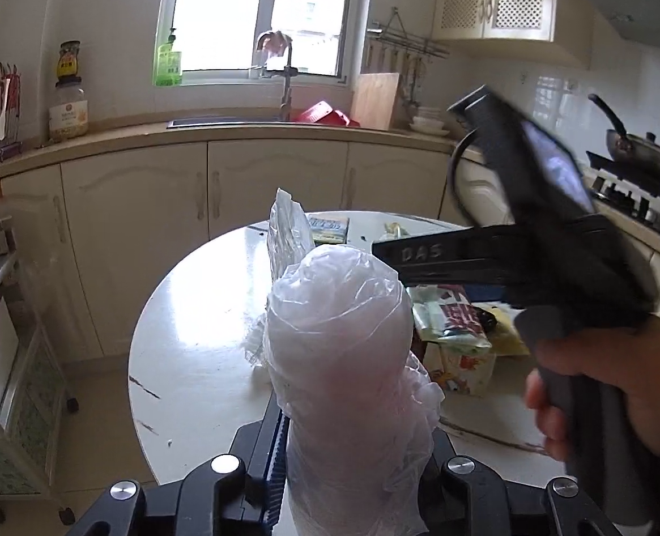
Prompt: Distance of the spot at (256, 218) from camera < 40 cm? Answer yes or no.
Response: No

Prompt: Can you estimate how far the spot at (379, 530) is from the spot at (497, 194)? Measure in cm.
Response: 116.3 cm

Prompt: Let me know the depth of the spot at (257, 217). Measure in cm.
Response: 99.2 cm

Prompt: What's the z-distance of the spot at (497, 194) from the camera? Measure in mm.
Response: 1060 mm

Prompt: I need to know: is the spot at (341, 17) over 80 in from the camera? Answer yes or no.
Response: No

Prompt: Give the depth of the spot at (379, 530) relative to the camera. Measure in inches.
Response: 3.0 in

